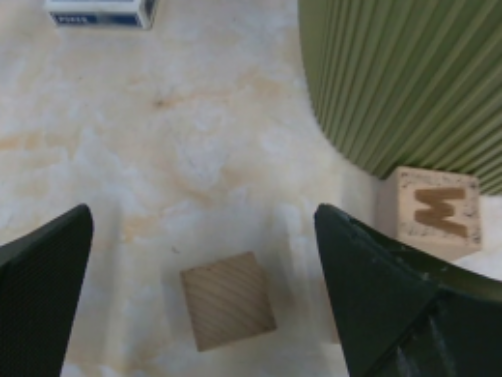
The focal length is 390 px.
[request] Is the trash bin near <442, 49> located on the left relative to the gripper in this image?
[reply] No.
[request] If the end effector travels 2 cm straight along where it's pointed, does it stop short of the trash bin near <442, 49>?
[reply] No.
